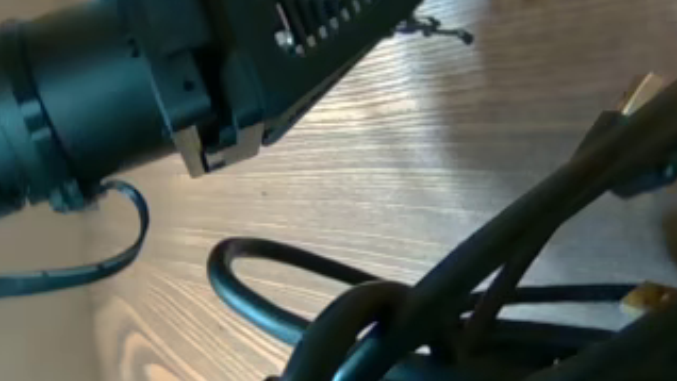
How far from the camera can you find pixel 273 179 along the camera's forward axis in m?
0.400

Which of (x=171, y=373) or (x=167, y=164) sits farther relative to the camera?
(x=171, y=373)

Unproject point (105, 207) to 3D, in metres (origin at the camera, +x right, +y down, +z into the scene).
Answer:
(-0.247, 0.018, 0.713)

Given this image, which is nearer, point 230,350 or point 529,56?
point 529,56

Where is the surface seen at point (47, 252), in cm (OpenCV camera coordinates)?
(-34.4, 7.3, 78.9)

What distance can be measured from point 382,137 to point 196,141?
12.2 centimetres

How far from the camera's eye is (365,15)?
0.222 m

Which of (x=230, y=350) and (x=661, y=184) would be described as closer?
(x=661, y=184)

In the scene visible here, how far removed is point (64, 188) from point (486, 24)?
157 millimetres

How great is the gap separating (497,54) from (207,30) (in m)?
0.112

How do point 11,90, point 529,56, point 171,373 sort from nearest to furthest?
point 11,90
point 529,56
point 171,373

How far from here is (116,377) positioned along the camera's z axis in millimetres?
763

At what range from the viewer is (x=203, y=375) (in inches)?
21.00

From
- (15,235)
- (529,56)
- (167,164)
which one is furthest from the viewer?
(15,235)

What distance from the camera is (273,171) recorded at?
399 mm

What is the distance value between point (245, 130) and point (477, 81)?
98 millimetres

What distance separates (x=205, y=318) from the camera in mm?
515

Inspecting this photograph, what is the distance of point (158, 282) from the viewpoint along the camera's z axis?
0.598m

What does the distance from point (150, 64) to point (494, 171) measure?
0.449ft

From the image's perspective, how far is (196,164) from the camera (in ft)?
0.791

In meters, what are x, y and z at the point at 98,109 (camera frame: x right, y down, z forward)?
(-0.070, -0.023, 0.196)

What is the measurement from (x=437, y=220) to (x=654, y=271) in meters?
0.094

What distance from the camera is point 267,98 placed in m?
0.201
